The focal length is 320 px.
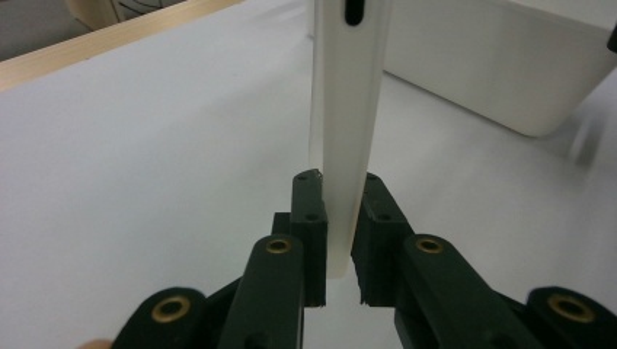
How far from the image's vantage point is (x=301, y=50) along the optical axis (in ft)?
1.133

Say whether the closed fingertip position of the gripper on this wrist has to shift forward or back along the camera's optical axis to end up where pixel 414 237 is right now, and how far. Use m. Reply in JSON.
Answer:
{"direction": "back", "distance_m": 0.039}

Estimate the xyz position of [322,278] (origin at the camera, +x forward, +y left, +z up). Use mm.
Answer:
(80, -3, -26)

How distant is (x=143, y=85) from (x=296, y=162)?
0.168m

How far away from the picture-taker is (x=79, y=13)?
1.686m

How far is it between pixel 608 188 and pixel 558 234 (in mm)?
73

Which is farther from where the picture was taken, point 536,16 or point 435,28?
point 435,28

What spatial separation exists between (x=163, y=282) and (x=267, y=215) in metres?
0.070

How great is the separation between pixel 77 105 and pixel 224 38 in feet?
0.540

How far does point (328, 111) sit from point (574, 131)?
314 millimetres

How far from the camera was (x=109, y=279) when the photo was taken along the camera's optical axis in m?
0.173

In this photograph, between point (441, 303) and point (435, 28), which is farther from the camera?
point (435, 28)

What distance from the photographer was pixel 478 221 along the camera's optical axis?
212 mm

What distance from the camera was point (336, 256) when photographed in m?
0.092

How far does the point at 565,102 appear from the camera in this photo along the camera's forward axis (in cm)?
23.0

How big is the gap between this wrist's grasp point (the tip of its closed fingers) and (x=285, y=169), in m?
0.123

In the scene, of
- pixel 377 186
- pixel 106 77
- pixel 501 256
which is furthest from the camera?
pixel 106 77

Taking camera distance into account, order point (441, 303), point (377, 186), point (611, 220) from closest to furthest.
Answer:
1. point (441, 303)
2. point (377, 186)
3. point (611, 220)

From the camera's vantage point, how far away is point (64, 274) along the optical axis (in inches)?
6.81

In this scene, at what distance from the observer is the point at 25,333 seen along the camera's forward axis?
153mm

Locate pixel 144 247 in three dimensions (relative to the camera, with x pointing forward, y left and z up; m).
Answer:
(0.186, 0.097, -0.043)

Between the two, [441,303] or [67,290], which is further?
[67,290]

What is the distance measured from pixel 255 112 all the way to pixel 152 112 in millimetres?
86

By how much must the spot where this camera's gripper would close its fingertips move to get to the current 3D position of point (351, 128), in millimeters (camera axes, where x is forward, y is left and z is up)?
(-46, 0, 17)

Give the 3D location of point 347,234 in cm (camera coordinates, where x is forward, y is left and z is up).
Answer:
(8.8, -1.1, -1.7)

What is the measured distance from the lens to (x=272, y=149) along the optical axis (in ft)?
0.807

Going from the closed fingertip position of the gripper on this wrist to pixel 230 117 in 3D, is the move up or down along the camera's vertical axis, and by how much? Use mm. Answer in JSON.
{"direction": "up", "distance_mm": 56}
